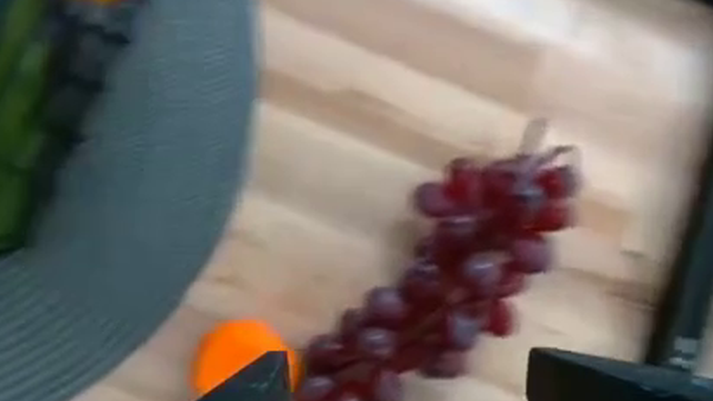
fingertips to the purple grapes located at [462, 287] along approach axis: 128 millimeters.
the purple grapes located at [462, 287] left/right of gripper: Right.
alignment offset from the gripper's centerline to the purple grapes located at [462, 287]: 33 millimeters to the right; 33 millimeters down.
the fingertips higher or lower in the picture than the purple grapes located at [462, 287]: Lower.
